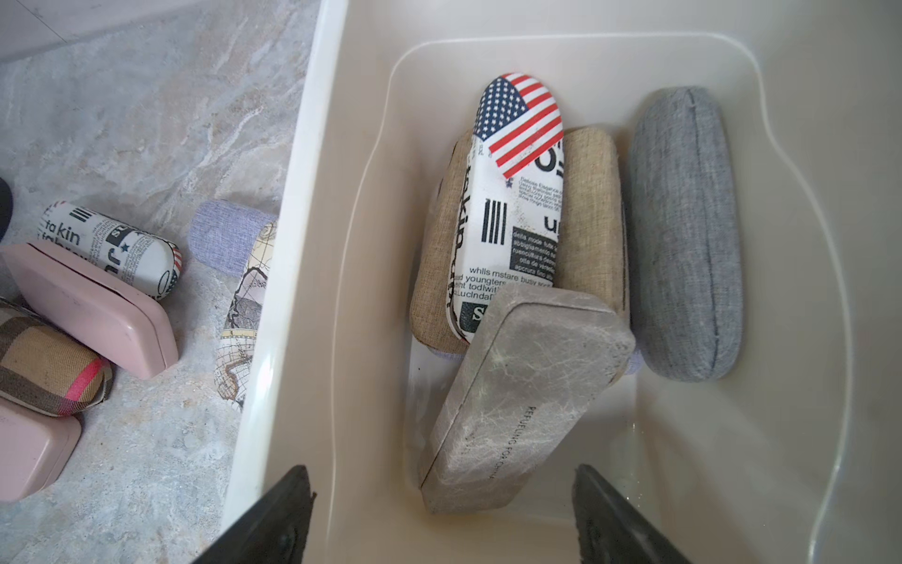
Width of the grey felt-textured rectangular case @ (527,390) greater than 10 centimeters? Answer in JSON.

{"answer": false}

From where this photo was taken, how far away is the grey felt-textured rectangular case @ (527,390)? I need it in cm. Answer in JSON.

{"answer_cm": 15.7}

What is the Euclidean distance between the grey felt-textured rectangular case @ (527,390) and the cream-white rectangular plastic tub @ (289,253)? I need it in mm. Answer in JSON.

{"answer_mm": 122}

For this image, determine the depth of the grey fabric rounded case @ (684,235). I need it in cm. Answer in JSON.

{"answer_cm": 16.6}

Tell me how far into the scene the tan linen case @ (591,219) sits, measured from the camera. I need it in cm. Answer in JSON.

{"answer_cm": 19.5}

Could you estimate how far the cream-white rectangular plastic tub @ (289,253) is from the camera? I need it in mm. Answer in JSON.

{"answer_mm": 118}

